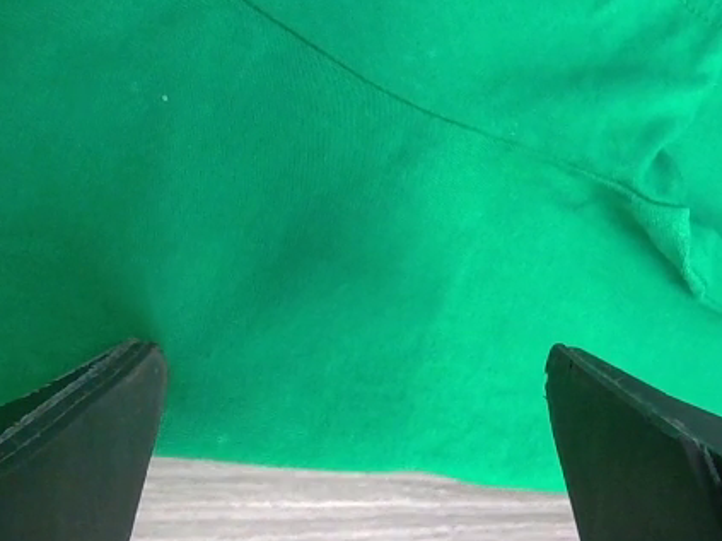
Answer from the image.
- Current distance from fingertips to the green t-shirt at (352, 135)? Measure in m.
= 0.054
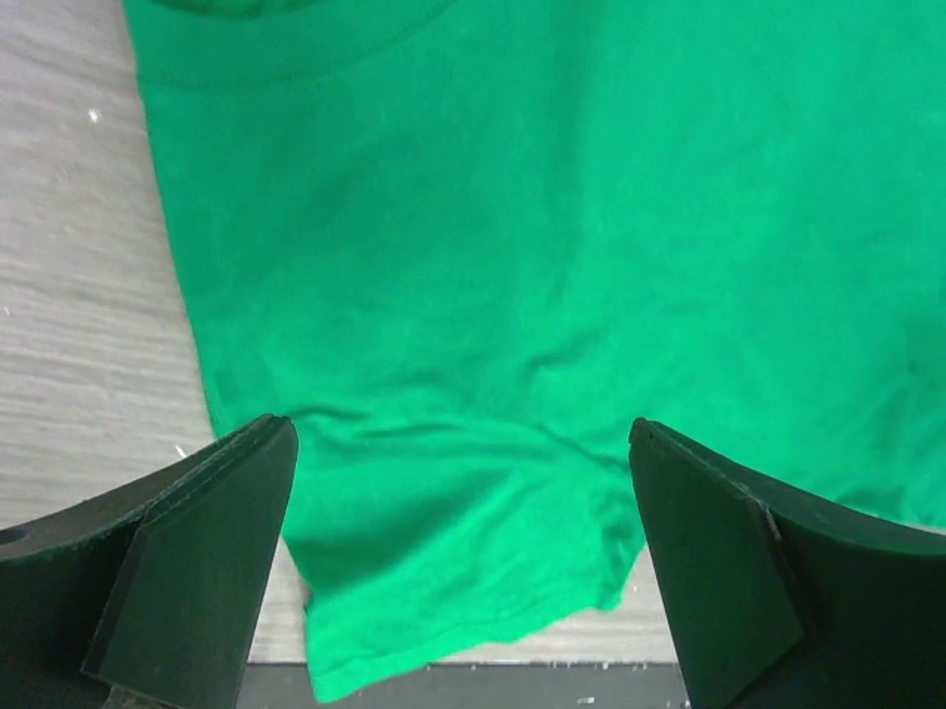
- Current distance from fingertips to the cloth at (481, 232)? Measure in m.
= 0.089
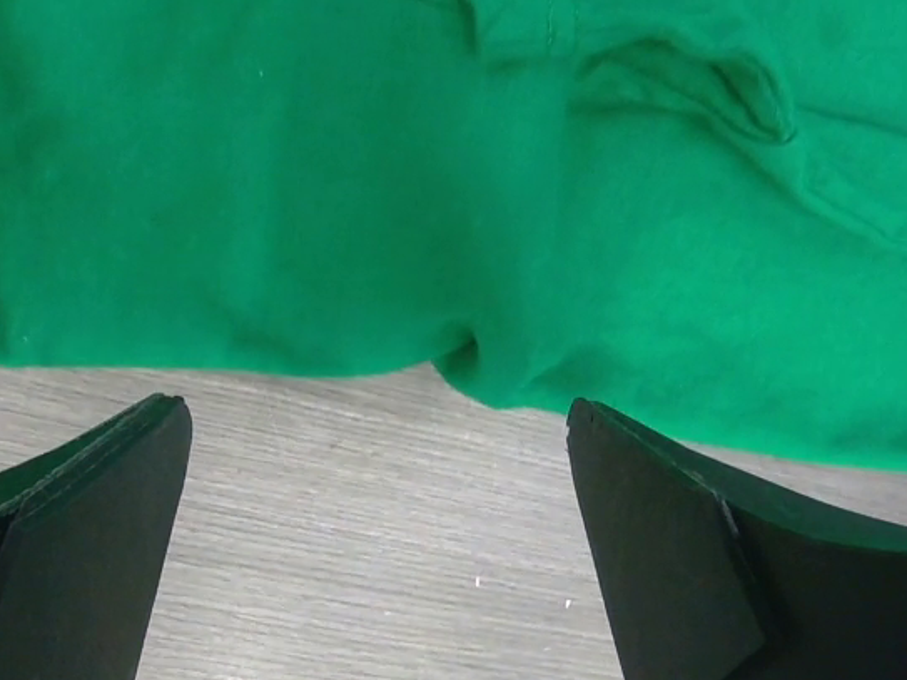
- Current distance from fingertips to the cloth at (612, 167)? Measure in m.
= 0.095
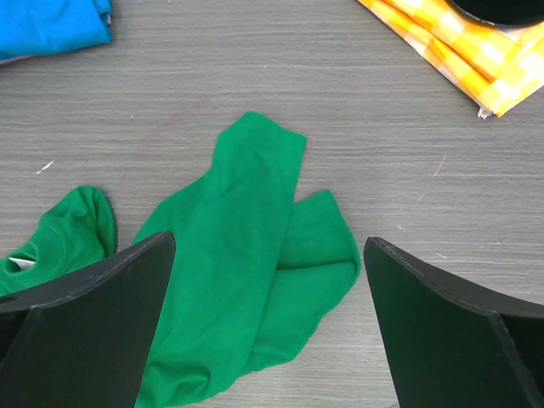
- Current distance from fingertips to the white tag? Measure in m.
= 0.266
